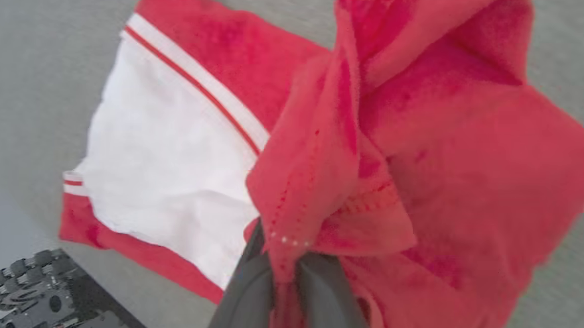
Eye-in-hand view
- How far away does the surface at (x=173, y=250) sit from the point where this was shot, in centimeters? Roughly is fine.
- approx. 21cm
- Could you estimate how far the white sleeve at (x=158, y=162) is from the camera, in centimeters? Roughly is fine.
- approx. 20cm
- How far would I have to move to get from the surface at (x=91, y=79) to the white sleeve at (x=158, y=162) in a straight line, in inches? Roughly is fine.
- approx. 4in
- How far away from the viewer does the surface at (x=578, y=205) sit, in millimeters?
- approx. 154mm
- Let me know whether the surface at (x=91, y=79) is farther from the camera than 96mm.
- yes
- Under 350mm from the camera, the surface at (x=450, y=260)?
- yes
